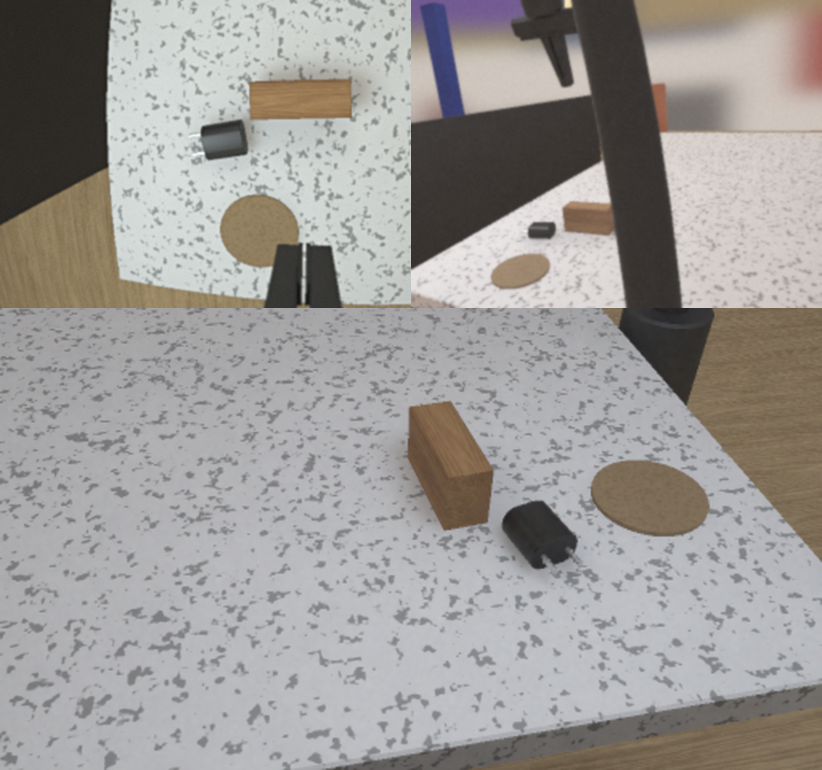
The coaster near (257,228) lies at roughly 40.4 cm from the camera.
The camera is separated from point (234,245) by 41.6 cm.
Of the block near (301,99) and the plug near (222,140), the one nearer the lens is the block.
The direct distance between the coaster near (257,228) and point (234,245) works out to 3.4 cm.
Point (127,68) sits 40.9 cm from the camera.
